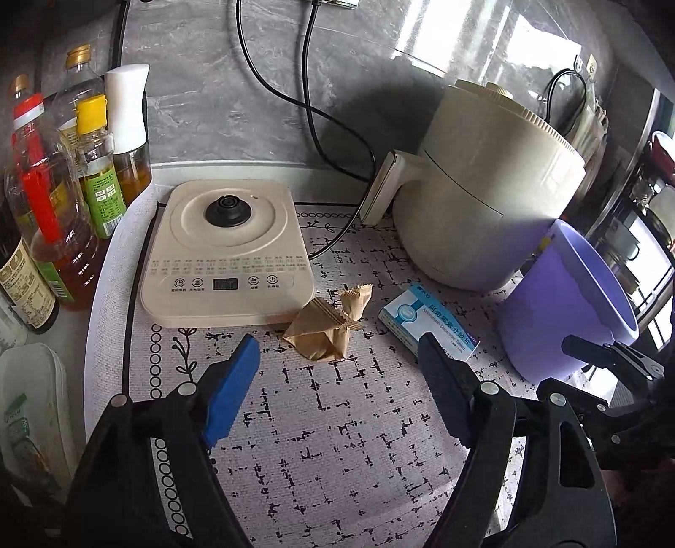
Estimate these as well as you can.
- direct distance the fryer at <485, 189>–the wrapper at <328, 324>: 211mm
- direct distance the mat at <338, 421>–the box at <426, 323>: 133mm
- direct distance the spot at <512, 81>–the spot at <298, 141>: 433mm
